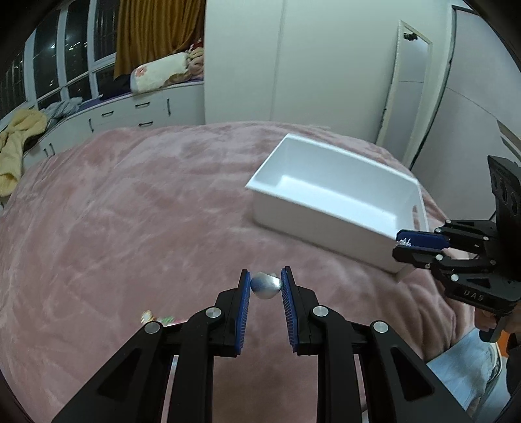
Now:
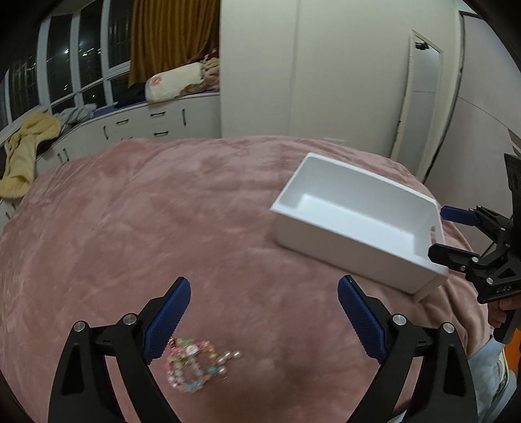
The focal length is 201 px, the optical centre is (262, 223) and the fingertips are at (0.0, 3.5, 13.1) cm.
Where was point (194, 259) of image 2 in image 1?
[174, 239]
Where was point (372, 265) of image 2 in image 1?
[351, 242]
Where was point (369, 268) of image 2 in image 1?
[350, 246]
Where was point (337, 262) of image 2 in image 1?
[316, 240]
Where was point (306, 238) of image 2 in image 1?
[283, 215]
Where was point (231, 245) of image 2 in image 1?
[210, 224]
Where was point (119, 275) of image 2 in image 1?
[102, 258]
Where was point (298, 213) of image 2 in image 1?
[275, 190]
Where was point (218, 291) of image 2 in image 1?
[196, 268]
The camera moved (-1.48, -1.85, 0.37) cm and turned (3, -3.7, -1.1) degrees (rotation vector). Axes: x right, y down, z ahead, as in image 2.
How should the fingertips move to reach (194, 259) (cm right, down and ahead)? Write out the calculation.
In image 1: (174, 239)
Lens distortion: too large to triangulate
Estimated depth ~ 30.5 cm
Right of the camera ~ -10.8 cm
Down from the camera ~ 5.7 cm
From the fingertips = (right, down, depth) - fingertips = (-10.8, 5.7, 30.5) - (0.0, 3.5, 13.1) = (-10.8, 2.2, 17.4) cm
Between the fingers? no
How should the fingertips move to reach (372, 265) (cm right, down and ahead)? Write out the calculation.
In image 1: (351, 242)
Lens distortion: too large to triangulate
Estimated depth ~ 26.1 cm
Right of the camera ~ 16.4 cm
Down from the camera ~ 6.1 cm
From the fingertips = (right, down, depth) - fingertips = (16.4, 6.1, 26.1) - (0.0, 3.5, 13.1) = (16.4, 2.6, 13.0) cm
Between the fingers? no
